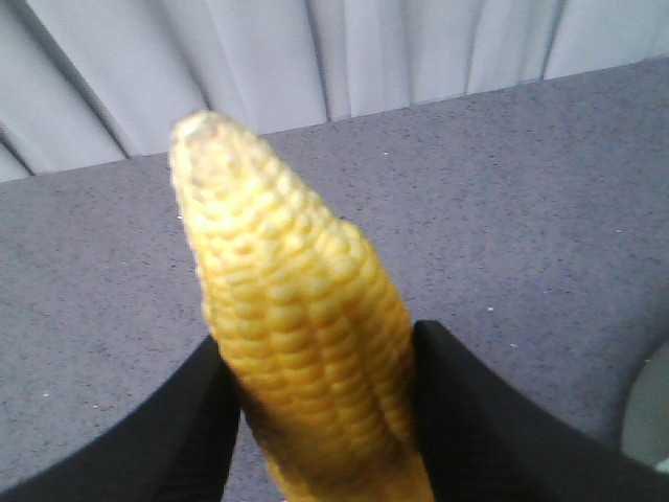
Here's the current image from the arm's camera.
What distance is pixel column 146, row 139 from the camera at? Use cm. about 60.0 cm
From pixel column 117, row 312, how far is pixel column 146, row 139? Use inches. about 8.0 in
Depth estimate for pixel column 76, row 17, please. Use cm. about 45.4 cm
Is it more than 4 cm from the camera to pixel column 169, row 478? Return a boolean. true
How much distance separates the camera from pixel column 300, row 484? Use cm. about 11.2 cm
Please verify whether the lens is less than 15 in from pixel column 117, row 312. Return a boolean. false
